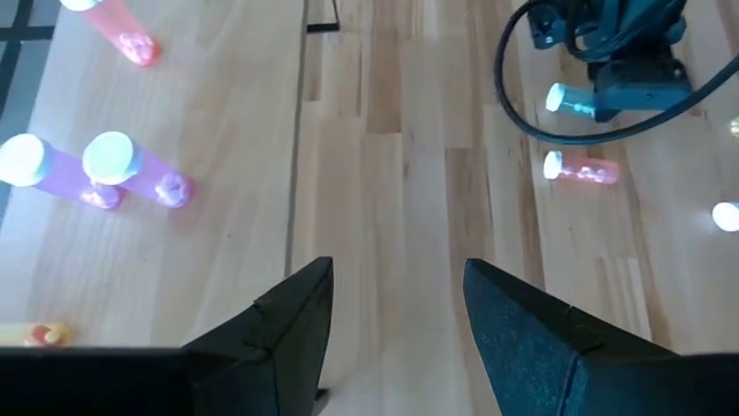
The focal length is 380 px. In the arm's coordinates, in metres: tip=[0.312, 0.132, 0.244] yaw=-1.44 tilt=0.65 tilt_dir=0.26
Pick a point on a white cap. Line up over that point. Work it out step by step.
White cap: pixel (111, 156)
Spot straight below the gripper: (411, 309)
Offset right in the image ≈ -0.147 m
Offset up in the image ≈ 0.067 m
Image right, in the arm's axes = (cos(yaw), sin(yaw)) = (cos(-1.44), sin(-1.44)) = (0.130, -0.991)
Image up, in the arm's axes = (-sin(yaw), cos(yaw)) = (0.991, 0.130)
Move = offset right × image right + offset up × image up = -0.147 × (0.130, -0.991) + 0.067 × (0.991, 0.130) = (0.047, 0.154) m
New position = tip + move = (0.312, 0.132) + (0.047, 0.154) = (0.359, 0.286) m
Length of the move = √(0.047² + 0.154²) = 0.161 m
Already lined up (within 0.02 m)? 0.161 ≥ 0.02, so no
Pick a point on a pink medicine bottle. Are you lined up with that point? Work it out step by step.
Pink medicine bottle: pixel (144, 51)
Spot straight below the gripper: (411, 309)
Offset right in the image ≈ -0.184 m
Offset up in the image ≈ 0.173 m
Image right, in the arm's axes = (cos(yaw), sin(yaw)) = (cos(-1.44), sin(-1.44)) = (0.130, -0.991)
Image up, in the arm's axes = (-sin(yaw), cos(yaw)) = (0.991, 0.130)
Move = offset right × image right + offset up × image up = -0.184 × (0.130, -0.991) + 0.173 × (0.991, 0.130) = (0.148, 0.205) m
New position = tip + move = (0.312, 0.132) + (0.148, 0.205) = (0.460, 0.337) m
Length of the move = √(0.148² + 0.205²) = 0.253 m
Lined up (within 0.02 m)? 0.253 ≥ 0.02, so no
